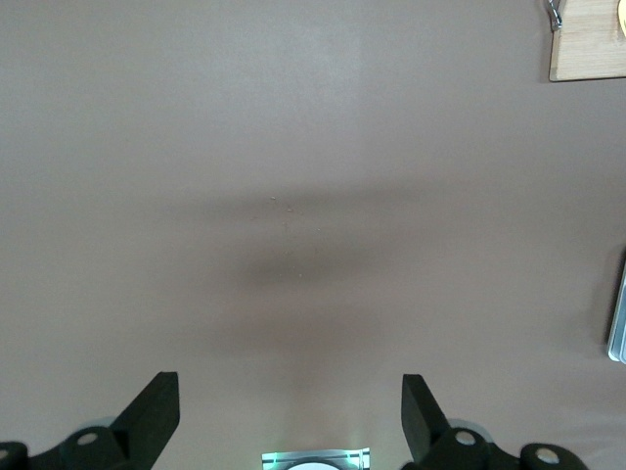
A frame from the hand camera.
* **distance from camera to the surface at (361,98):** 50 centimetres.
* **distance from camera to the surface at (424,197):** 55 centimetres.
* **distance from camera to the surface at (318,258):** 57 centimetres.
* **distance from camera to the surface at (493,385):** 65 centimetres.
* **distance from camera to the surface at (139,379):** 63 centimetres.
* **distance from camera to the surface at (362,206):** 55 centimetres.
